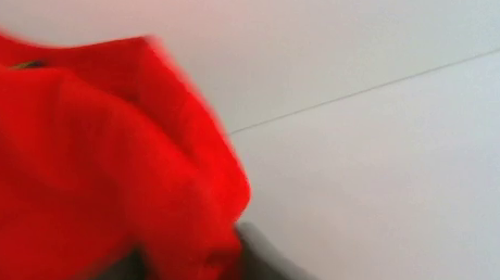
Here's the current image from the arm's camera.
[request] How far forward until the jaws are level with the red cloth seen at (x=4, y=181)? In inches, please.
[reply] The red cloth seen at (x=4, y=181) is 1.3 in ahead.
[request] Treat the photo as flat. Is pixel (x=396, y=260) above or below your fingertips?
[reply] Pixel (x=396, y=260) appears below the fingertips in the photo.
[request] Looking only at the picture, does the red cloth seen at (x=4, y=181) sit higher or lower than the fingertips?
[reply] In the picture, the red cloth seen at (x=4, y=181) appears higher than the fingertips.
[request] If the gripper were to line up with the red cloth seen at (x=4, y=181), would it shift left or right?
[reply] That's left.
